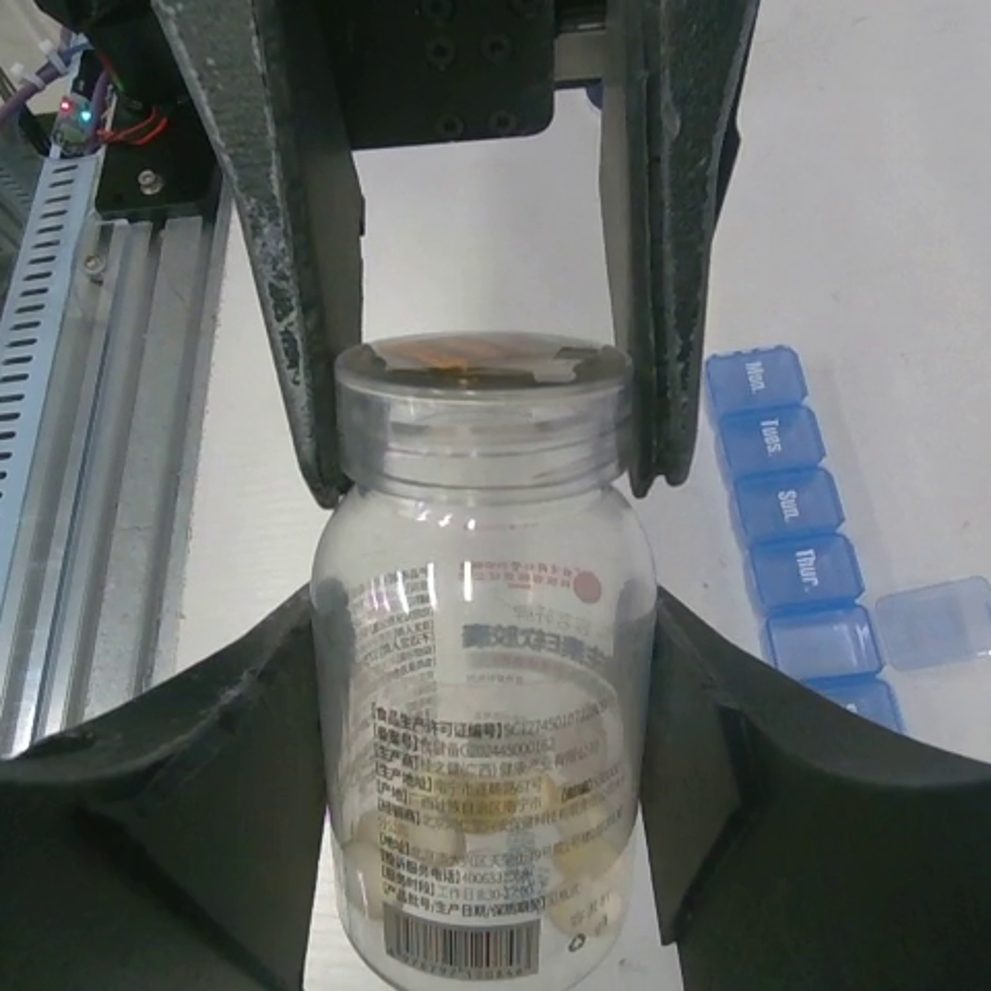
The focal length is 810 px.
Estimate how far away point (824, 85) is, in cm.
42.4
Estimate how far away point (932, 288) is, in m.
0.371
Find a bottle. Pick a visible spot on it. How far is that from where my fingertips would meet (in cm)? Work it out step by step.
Where the fingertips would meet: pixel (486, 596), depth ≈ 14.9 cm
Bottle: pixel (484, 587), depth ≈ 9.9 cm
Ahead = object depth - fingertip depth = 9.9 - 14.9 = -5.0 cm
Right of the fingertips ≈ 0.0 cm
Down from the fingertips ≈ -0.7 cm
Total distance = √(ahead² + right² + down²) = √((-5.0)² + 0.0² + (-0.7)²) = 5.0 cm
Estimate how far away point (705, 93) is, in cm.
9.6
